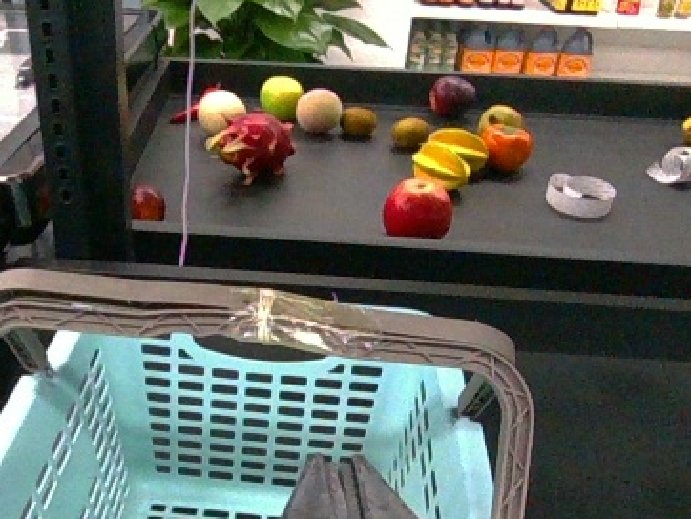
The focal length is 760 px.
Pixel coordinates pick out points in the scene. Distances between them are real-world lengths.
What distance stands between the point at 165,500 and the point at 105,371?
0.454 feet

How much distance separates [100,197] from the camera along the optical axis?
856 mm

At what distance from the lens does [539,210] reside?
4.205ft

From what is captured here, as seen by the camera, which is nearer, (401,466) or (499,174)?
(401,466)

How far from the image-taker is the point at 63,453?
1.599ft

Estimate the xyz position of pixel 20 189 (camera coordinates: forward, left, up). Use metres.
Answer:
(0.841, 0.368, 0.083)

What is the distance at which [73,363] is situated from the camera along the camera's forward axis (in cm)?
50.8

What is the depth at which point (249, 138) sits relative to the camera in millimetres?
1216

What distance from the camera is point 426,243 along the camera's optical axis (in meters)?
1.01

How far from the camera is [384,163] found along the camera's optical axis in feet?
4.57

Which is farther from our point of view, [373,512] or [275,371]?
[275,371]

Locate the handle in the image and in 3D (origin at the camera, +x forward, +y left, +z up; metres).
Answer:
(272, 313), at (0.354, 0.034, -0.024)

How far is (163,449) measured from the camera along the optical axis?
636 millimetres

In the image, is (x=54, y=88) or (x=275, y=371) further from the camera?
(x=54, y=88)

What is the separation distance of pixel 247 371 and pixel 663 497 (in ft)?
1.36

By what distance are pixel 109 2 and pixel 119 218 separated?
9.49 inches

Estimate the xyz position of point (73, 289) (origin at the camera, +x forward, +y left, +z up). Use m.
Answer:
(0.362, 0.132, -0.013)

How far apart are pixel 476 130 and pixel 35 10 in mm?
1008
